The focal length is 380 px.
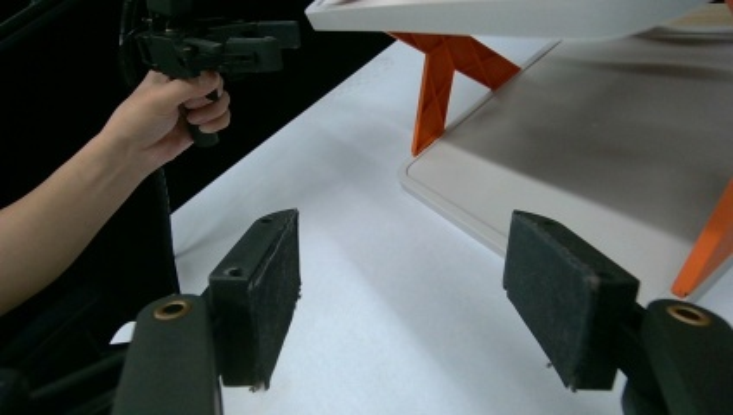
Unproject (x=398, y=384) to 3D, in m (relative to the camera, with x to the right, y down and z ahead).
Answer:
(0.020, 0.110, 0.233)

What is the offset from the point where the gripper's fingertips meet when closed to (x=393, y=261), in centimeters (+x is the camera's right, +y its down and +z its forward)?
(1.3, 3.7, 19.0)

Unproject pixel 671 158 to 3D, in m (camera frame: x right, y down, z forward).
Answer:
(0.196, -0.032, 0.239)

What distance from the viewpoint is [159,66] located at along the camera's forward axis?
1.030 feet

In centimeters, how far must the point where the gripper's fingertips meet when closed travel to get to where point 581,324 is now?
5.5

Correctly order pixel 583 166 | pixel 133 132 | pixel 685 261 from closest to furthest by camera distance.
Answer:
pixel 685 261
pixel 583 166
pixel 133 132

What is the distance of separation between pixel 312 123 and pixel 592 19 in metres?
0.501

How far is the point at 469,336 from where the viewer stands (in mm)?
232

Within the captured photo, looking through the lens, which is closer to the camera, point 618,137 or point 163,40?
point 618,137

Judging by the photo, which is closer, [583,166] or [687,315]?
[687,315]

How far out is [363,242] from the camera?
334mm

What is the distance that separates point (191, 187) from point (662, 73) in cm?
107.5

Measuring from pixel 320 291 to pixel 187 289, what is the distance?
0.193 m

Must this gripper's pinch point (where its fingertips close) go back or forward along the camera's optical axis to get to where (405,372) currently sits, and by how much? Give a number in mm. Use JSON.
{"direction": "forward", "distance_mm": 124}

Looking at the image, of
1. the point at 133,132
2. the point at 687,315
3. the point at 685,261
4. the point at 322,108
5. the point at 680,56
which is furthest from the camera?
the point at 322,108

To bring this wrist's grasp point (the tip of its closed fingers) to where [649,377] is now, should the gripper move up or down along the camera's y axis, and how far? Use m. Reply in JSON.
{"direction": "down", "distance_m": 0.021}

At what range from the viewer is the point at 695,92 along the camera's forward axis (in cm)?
26.6

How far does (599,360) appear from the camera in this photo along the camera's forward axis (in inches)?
2.79

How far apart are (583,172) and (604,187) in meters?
0.021

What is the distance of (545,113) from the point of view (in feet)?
1.066

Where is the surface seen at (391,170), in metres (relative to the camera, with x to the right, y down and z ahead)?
(0.026, -0.038, 0.389)

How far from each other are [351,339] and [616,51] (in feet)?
1.117

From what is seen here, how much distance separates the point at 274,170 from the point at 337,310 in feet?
0.920

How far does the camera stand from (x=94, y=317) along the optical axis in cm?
45.5

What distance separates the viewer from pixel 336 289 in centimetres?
31.2

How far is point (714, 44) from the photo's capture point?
287mm

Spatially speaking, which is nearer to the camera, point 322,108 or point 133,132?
point 133,132
